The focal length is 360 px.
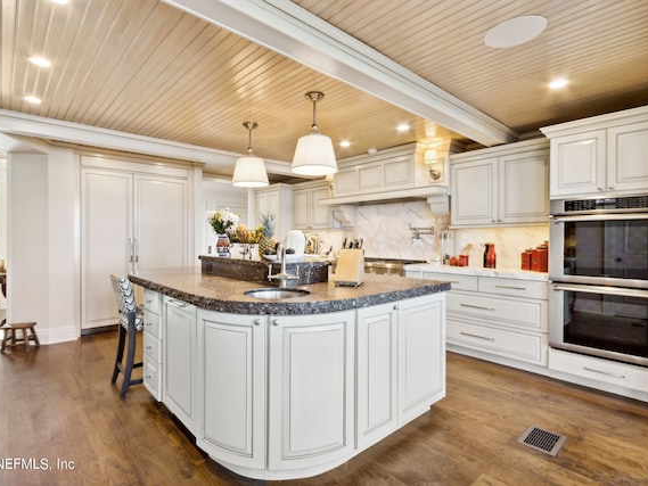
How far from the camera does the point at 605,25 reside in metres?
2.13

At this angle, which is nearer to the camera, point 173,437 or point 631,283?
point 173,437

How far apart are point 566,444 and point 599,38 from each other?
2.55 meters

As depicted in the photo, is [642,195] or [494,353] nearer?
[642,195]

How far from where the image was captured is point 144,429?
2.36 metres

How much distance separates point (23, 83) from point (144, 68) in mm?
1165

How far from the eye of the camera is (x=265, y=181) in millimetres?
3418

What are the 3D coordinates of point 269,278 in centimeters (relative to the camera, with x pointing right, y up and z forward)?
(-38, -24, 243)

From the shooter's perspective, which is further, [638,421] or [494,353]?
[494,353]

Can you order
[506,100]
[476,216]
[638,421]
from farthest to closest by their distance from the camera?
[476,216] → [506,100] → [638,421]

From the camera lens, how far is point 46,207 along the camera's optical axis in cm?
435

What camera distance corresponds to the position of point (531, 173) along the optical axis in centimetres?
373

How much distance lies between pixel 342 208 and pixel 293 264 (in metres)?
3.29

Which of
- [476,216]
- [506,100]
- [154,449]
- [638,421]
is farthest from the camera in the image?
[476,216]

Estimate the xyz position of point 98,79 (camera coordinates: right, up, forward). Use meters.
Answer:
(-1.81, 1.32, 2.80)

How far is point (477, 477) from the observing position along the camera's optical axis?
1.95 metres

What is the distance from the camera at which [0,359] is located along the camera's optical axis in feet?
12.2

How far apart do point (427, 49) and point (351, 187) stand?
117 inches

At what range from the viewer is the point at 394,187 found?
15.5ft

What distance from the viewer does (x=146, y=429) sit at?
2362mm

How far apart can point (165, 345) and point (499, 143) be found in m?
4.00

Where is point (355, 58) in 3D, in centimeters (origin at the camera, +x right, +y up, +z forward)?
(20, 119, 230)

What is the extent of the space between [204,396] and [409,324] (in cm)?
132
